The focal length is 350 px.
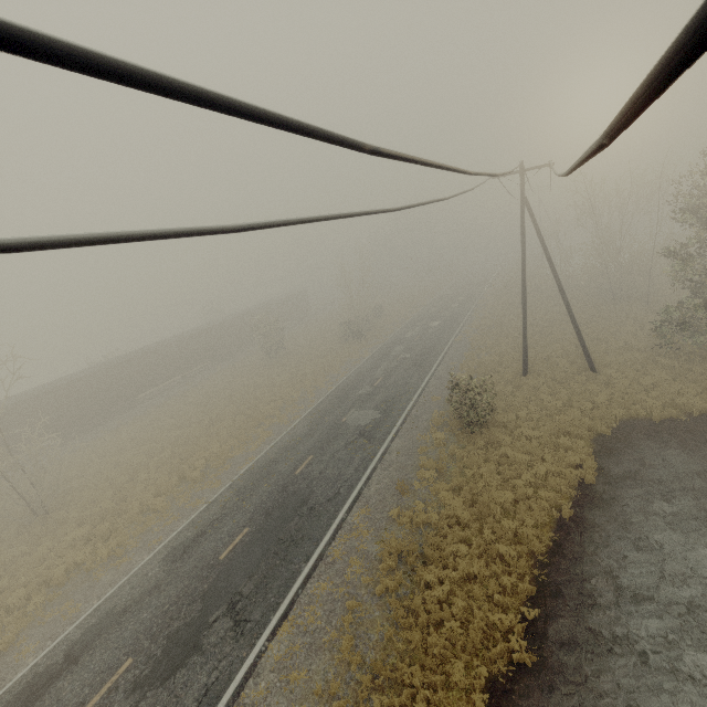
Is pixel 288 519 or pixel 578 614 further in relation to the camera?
pixel 288 519

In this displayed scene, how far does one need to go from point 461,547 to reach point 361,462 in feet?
22.2

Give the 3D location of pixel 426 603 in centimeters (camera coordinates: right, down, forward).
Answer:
(219, 744, 1052)

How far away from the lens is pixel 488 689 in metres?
8.31

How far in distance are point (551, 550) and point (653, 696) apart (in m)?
3.75

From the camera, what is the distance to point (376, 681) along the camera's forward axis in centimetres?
874

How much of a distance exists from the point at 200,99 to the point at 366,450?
59.7 ft

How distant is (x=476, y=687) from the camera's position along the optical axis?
8.34 m

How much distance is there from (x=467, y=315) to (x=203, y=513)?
32148 millimetres

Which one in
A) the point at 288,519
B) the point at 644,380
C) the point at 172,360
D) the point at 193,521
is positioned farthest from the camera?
the point at 172,360

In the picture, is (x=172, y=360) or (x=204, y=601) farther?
(x=172, y=360)

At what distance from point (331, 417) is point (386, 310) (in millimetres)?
31818

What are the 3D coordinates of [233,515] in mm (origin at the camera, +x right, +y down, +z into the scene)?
(-5361, 7239, 15812)

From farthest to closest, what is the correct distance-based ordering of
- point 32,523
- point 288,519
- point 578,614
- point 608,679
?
1. point 32,523
2. point 288,519
3. point 578,614
4. point 608,679

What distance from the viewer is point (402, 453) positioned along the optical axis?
17719 mm

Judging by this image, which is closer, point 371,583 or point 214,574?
point 371,583

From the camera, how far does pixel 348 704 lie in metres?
8.52

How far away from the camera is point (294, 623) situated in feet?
35.1

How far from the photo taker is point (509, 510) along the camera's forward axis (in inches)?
511

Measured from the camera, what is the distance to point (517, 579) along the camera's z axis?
1060 centimetres
